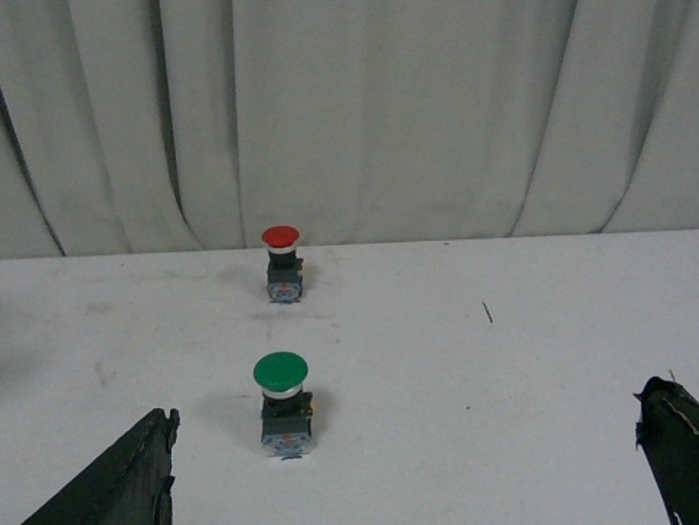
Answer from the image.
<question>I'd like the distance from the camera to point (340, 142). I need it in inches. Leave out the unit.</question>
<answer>26.3</answer>
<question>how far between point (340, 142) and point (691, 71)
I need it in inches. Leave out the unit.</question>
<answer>15.3</answer>
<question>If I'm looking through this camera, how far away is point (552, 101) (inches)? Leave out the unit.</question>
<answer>25.5</answer>
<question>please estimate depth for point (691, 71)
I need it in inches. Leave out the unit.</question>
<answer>24.9</answer>
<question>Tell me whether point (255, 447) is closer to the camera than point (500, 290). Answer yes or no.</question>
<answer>yes</answer>
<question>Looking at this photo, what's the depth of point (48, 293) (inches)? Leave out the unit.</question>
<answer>26.1</answer>
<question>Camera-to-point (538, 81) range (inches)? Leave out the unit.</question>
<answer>25.3</answer>
